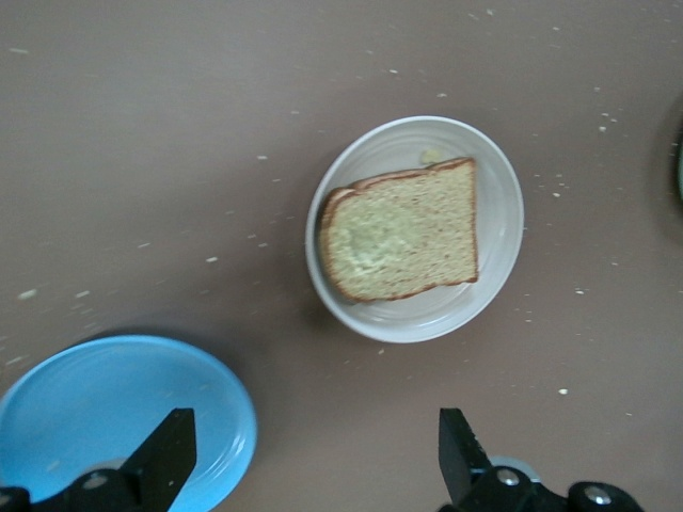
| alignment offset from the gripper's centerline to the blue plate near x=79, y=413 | 210 mm to the left; 79 mm down. |
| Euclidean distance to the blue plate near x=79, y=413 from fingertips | 281 mm. |
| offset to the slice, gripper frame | 55 mm to the right; 64 mm up; 197 mm forward. |
